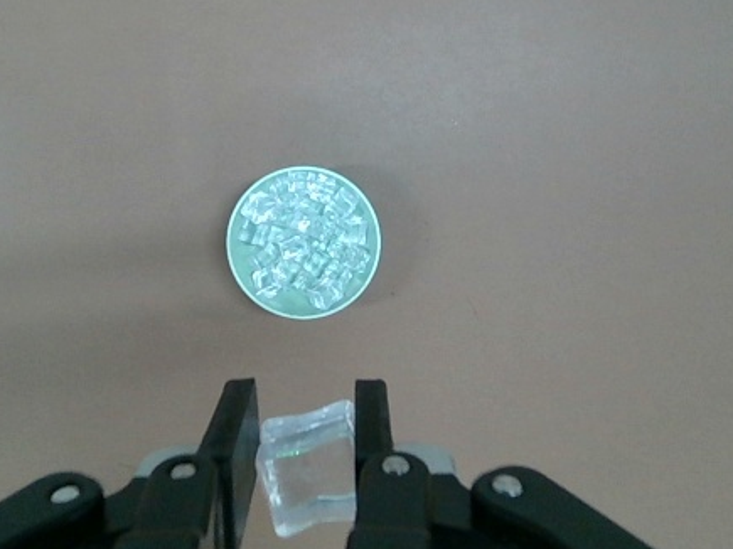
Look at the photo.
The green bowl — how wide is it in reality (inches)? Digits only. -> 5.4
